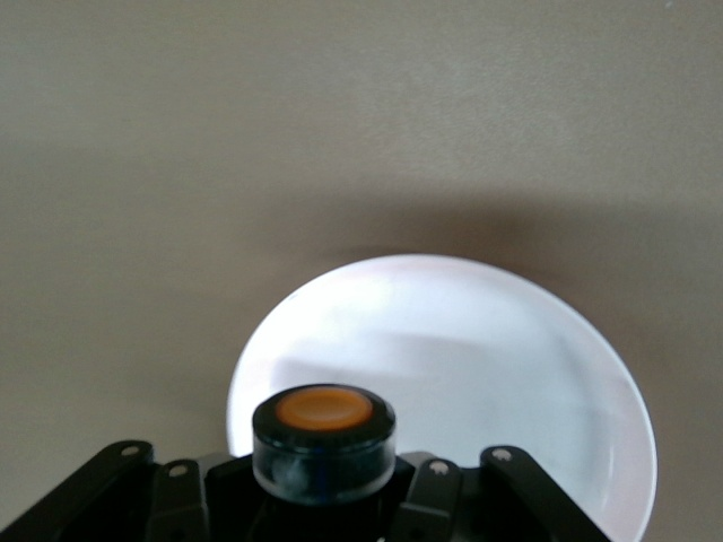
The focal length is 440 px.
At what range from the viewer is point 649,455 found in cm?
17.5

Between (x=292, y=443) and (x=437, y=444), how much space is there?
12.7 centimetres

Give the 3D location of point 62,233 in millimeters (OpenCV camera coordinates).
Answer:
(-159, -21, 228)

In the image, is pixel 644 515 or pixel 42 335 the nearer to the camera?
pixel 644 515

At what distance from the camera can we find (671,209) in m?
0.16

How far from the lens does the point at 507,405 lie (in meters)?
0.19

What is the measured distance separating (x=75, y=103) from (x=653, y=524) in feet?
1.08

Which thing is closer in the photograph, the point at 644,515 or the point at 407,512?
the point at 407,512

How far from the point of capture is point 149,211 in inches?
8.40

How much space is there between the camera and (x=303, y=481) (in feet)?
0.31

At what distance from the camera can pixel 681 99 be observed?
6.02 inches

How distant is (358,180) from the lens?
186 millimetres

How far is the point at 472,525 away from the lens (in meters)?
0.09

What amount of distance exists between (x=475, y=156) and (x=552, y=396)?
0.348 ft

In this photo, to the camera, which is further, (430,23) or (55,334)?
(55,334)

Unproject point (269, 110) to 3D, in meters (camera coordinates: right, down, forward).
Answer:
(-0.041, -0.070, 0.188)

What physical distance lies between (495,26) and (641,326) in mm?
129

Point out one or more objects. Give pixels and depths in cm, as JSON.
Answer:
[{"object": "orange switch", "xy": [324, 436], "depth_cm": 9.8}, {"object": "plate", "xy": [452, 372], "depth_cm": 19.3}]
